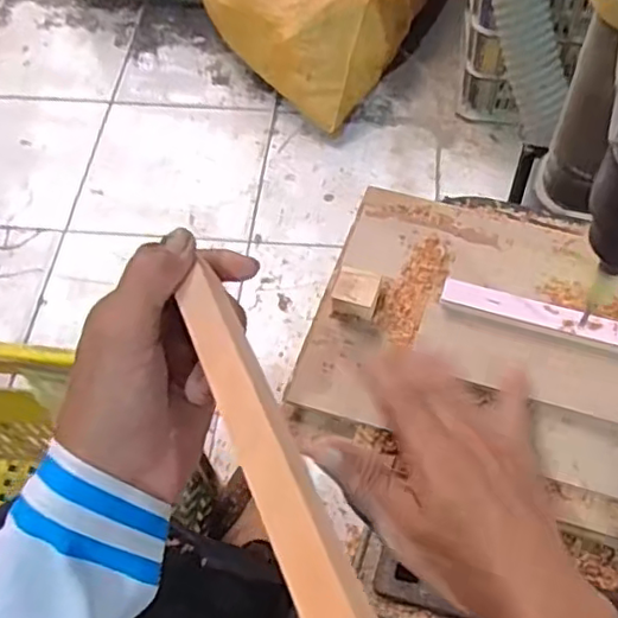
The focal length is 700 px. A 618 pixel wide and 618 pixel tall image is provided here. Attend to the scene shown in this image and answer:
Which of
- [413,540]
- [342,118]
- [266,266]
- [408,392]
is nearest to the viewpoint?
[413,540]

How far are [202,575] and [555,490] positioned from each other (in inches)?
8.47

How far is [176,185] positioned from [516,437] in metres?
0.907

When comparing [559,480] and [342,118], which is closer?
[559,480]

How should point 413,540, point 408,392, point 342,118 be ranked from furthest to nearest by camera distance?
1. point 342,118
2. point 408,392
3. point 413,540

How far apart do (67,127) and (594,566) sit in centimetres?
113.4

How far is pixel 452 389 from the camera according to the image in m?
0.399

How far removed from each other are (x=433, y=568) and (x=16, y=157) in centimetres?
111.7

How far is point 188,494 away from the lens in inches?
16.28

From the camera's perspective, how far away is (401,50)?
4.298 ft

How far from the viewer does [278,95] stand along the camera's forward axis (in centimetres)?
125.8

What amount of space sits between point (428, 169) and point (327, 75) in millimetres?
226

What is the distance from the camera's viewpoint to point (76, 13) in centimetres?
141.1

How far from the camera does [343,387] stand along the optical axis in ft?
1.394

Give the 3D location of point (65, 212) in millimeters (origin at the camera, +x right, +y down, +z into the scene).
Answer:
(-383, -152, 1162)

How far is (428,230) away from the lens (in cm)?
48.6

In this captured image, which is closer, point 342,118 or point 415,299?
point 415,299

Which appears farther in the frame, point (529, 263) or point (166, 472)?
point (529, 263)

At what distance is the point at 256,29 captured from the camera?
1.195 m

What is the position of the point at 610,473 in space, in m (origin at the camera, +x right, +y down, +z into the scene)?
(0.179, 0.098, 0.394)

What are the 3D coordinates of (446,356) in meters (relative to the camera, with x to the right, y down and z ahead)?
(0.085, 0.029, 0.419)

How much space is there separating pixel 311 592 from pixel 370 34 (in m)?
1.106

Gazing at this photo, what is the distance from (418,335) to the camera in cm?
43.8
